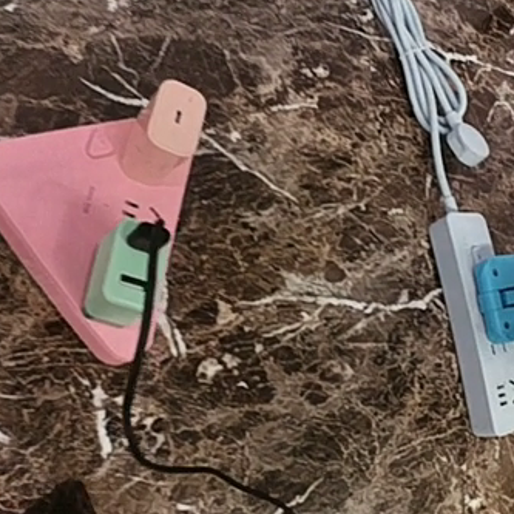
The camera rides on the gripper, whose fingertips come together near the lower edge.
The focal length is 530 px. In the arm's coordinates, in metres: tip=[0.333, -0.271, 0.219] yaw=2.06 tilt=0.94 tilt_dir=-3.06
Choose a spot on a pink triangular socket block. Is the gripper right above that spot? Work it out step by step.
Pink triangular socket block: pixel (57, 216)
Where the gripper would land: (136, 468)
Offset right in the picture ≈ -0.059 m
Offset up in the picture ≈ 0.121 m
Picture right, in the arm's axes = (cos(yaw), sin(yaw)) = (cos(2.06), sin(2.06)) = (-0.470, 0.883)
Picture up, in the arm's axes = (-sin(yaw), cos(yaw)) = (-0.883, -0.470)
Move = offset right × picture right + offset up × picture up = -0.059 × (-0.470, 0.883) + 0.121 × (-0.883, -0.470) = (-0.079, -0.109) m
Goal = tip + move = (0.333, -0.271) + (-0.079, -0.109) = (0.254, -0.380) m
Distance to move = √((-0.079)² + (-0.109)²) = 0.135 m
Lined up (within 0.02 m)? 0.135 ≥ 0.02, so no
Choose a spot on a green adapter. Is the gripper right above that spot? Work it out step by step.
Green adapter: pixel (119, 272)
Where the gripper would land: (136, 468)
Offset right in the picture ≈ -0.027 m
Offset up in the picture ≈ 0.085 m
Picture right, in the arm's axes = (cos(yaw), sin(yaw)) = (cos(2.06), sin(2.06)) = (-0.470, 0.883)
Picture up, in the arm's axes = (-sin(yaw), cos(yaw)) = (-0.883, -0.470)
Move = offset right × picture right + offset up × picture up = -0.027 × (-0.470, 0.883) + 0.085 × (-0.883, -0.470) = (-0.062, -0.064) m
Goal = tip + move = (0.333, -0.271) + (-0.062, -0.064) = (0.271, -0.335) m
Distance to move = √((-0.062)² + (-0.064)²) = 0.089 m
Lined up (within 0.02 m)? 0.089 ≥ 0.02, so no
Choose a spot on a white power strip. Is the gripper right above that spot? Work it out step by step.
White power strip: pixel (488, 392)
Where the gripper would land: (136, 468)
Offset right in the picture ≈ 0.235 m
Offset up in the picture ≈ 0.047 m
Picture right, in the arm's axes = (cos(yaw), sin(yaw)) = (cos(2.06), sin(2.06)) = (-0.470, 0.883)
Picture up, in the arm's axes = (-sin(yaw), cos(yaw)) = (-0.883, -0.470)
Move = offset right × picture right + offset up × picture up = 0.235 × (-0.470, 0.883) + 0.047 × (-0.883, -0.470) = (-0.152, 0.185) m
Goal = tip + move = (0.333, -0.271) + (-0.152, 0.185) = (0.181, -0.086) m
Distance to move = √((-0.152)² + 0.185²) = 0.239 m
Lined up (within 0.02 m)? 0.239 ≥ 0.02, so no
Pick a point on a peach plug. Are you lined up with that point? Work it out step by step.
Peach plug: pixel (172, 119)
Where the gripper would land: (136, 468)
Offset right in the picture ≈ -0.012 m (measured parallel to the ground, though from here the point appears right of the landing spot)
Offset up in the picture ≈ 0.169 m
Picture right, in the arm's axes = (cos(yaw), sin(yaw)) = (cos(2.06), sin(2.06)) = (-0.470, 0.883)
Picture up, in the arm's axes = (-sin(yaw), cos(yaw)) = (-0.883, -0.470)
Move = offset right × picture right + offset up × picture up = -0.012 × (-0.470, 0.883) + 0.169 × (-0.883, -0.470) = (-0.144, -0.090) m
Goal = tip + move = (0.333, -0.271) + (-0.144, -0.090) = (0.189, -0.361) m
Distance to move = √((-0.144)² + (-0.090)²) = 0.170 m
Lined up (within 0.02 m)? 0.170 ≥ 0.02, so no
